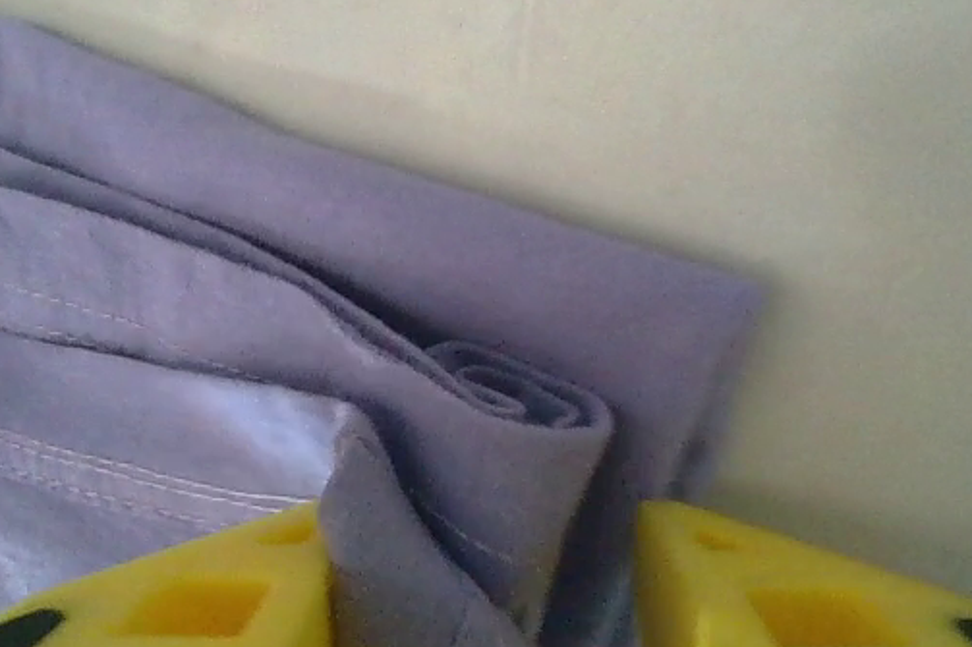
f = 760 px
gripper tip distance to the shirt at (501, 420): 1.9 cm
